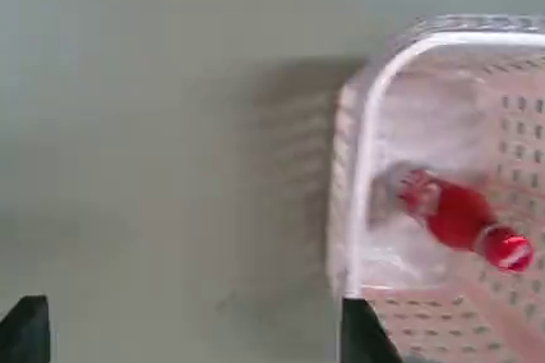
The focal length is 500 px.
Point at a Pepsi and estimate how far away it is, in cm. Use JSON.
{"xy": [460, 219], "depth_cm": 36.9}
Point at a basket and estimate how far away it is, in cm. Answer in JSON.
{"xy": [350, 200], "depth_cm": 34.2}
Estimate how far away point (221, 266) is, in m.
0.521
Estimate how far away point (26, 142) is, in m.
0.498
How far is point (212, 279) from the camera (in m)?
0.523
